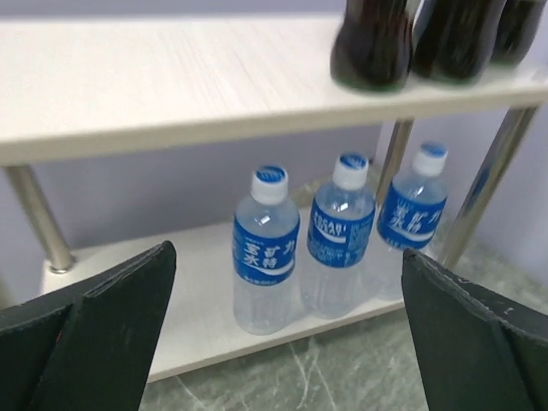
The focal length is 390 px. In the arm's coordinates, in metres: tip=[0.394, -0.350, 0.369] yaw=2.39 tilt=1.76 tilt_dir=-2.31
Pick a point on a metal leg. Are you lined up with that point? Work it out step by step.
Metal leg: pixel (515, 126)
Spot straight below the gripper: (285, 276)
Error right in the image ≈ 0.209 m
Error up in the image ≈ 0.229 m
Image right, in the arm's axes = (cos(yaw), sin(yaw)) = (cos(2.39), sin(2.39)) = (-0.731, 0.683)
Image up, in the arm's axes = (-sin(yaw), cos(yaw)) = (-0.683, -0.731)
Move = error right × image right + error up × image up = 0.209 × (-0.731, 0.683) + 0.229 × (-0.683, -0.731) = (-0.309, -0.025) m
Target = tip + move = (0.394, -0.350) + (-0.309, -0.025) = (0.085, -0.375) m
Distance to move = √((-0.309)² + (-0.025)²) = 0.310 m
Lined up (within 0.02 m)? 0.310 ≥ 0.02, so no
